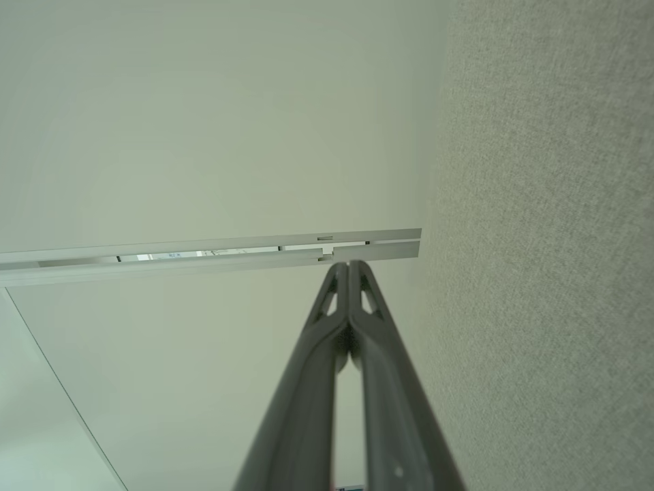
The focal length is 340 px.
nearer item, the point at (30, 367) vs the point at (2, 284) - the point at (2, 284)
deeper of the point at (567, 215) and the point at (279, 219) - the point at (279, 219)
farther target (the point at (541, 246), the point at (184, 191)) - the point at (184, 191)
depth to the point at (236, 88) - 60 cm
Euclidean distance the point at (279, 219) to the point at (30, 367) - 75 cm
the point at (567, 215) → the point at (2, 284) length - 100 cm
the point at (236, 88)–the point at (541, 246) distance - 58 cm
